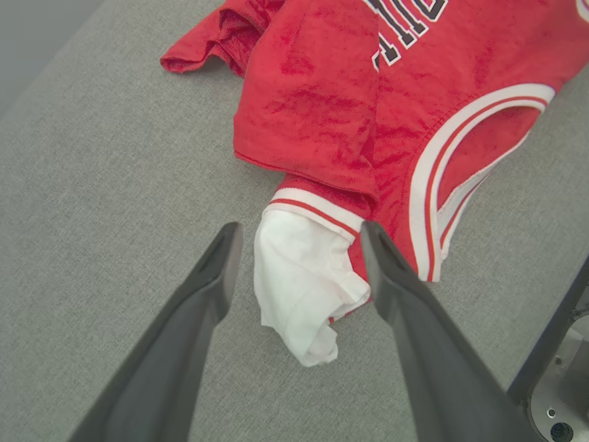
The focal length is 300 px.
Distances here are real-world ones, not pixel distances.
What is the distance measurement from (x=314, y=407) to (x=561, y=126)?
0.898 ft

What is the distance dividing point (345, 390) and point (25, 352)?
0.239m

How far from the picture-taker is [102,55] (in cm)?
26.5

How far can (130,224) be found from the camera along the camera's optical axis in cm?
22.5

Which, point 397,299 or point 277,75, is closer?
point 397,299

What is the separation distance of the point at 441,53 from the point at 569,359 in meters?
0.231

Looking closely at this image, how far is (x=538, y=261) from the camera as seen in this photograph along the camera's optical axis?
0.212 metres

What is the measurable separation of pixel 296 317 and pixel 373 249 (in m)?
0.091

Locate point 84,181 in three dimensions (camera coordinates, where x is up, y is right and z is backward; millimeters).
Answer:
(32, -170, -236)

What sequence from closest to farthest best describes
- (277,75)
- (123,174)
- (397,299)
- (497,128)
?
1. (397,299)
2. (277,75)
3. (497,128)
4. (123,174)

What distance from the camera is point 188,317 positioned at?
0.069 meters

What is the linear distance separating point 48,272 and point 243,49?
228mm

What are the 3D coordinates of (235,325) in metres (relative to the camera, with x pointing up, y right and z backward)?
(-0.072, -0.040, -0.208)

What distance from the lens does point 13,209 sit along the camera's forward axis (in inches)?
9.48

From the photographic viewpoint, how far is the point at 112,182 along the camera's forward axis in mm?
233

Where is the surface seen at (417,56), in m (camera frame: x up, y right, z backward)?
(0.122, 0.091, -0.216)

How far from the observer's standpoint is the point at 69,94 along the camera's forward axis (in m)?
0.261

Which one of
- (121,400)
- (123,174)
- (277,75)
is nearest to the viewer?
(121,400)

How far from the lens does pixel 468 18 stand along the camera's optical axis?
22.2 cm

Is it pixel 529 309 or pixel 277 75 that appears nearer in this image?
pixel 277 75

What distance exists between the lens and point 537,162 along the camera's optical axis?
8.59 inches

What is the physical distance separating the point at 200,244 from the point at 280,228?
2.78 inches
